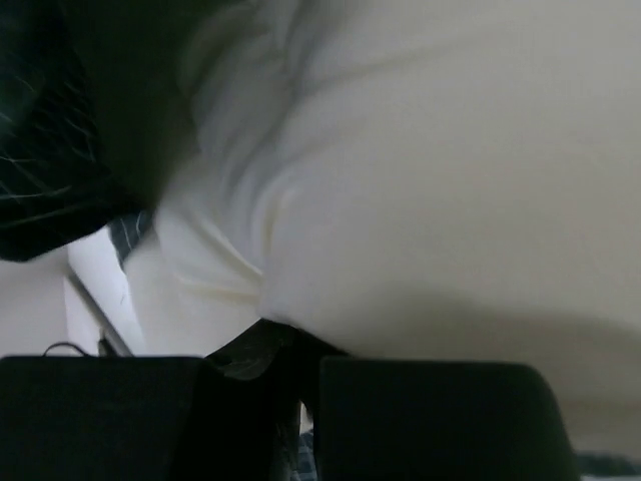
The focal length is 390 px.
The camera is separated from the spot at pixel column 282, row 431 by 62 millimeters.
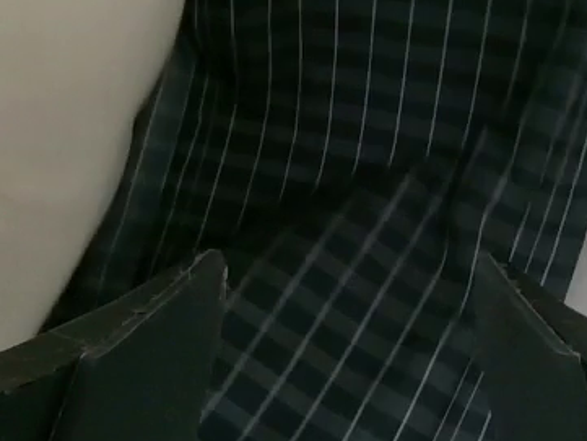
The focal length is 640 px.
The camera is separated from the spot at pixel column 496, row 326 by 120 millimeters.
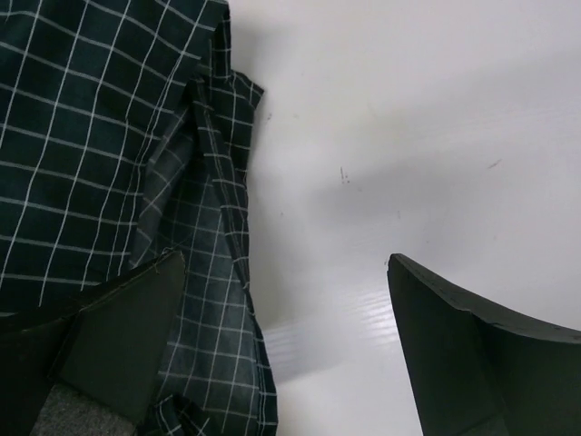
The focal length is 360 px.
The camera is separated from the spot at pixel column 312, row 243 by 283 millimeters.
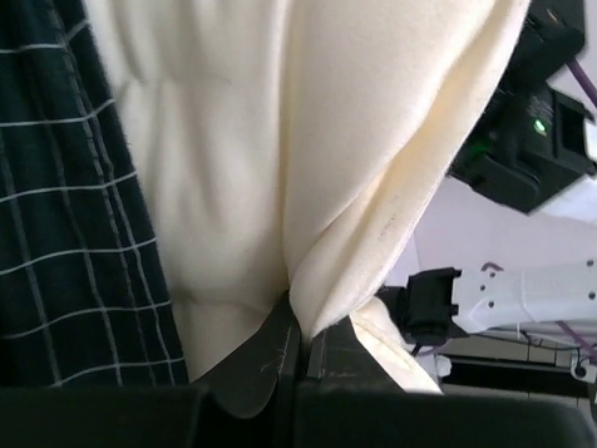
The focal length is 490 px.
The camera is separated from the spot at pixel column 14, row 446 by 32 millimeters.
